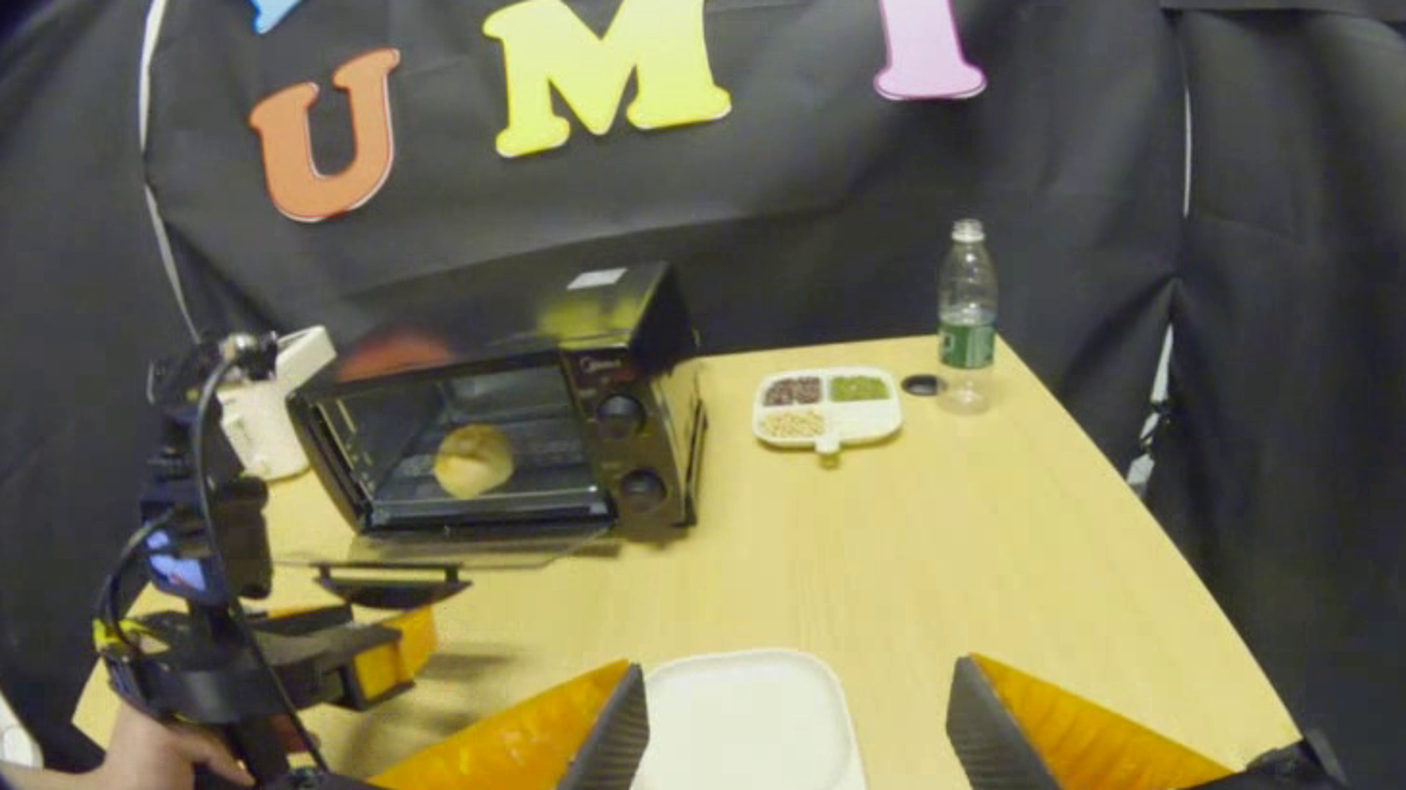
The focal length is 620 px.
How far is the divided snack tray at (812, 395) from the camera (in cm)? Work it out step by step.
True span ~ 15.5 cm
Opposite edges: (753, 412), (897, 401)
Apparent span = sqrt((897 - 753)**2 + (412 - 401)**2) = 144 px
Distance = focal length * true span / apparent span = 620 * 15.5 / 144 = 66.7 cm
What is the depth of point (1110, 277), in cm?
90.5
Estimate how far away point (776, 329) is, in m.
0.95
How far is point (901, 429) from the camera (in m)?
0.63
